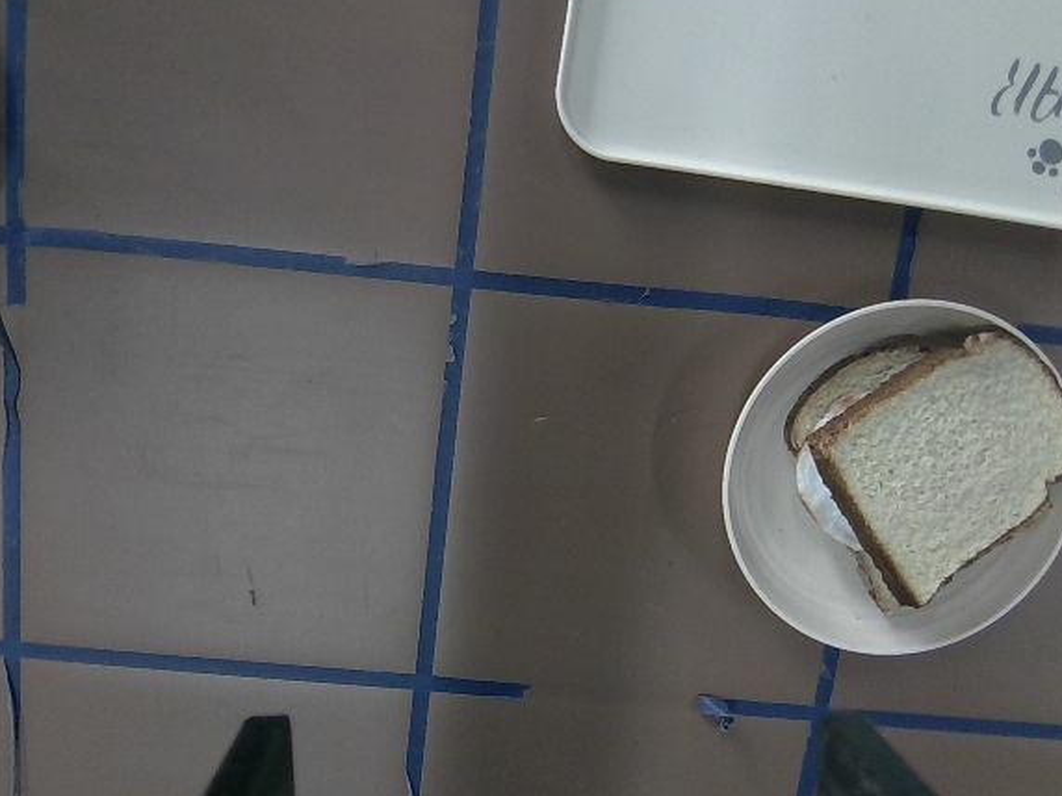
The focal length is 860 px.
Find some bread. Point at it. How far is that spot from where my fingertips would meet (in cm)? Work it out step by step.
Where the fingertips would meet: pixel (546, 736), depth ≈ 16.0 cm
Bread: pixel (940, 462), depth ≈ 45.9 cm
Forward = object depth − fingertip depth = 45.9 − 16.0 = 29.9 cm
Right of the fingertips ≈ 23.2 cm
Down from the fingertips ≈ -3.7 cm
Straight-line distance = √(forward² + right² + down²) = √(29.9² + 23.2² + (-3.7)²) = 38.0 cm
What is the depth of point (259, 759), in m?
0.129
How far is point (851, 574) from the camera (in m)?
0.501
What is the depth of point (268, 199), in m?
0.460
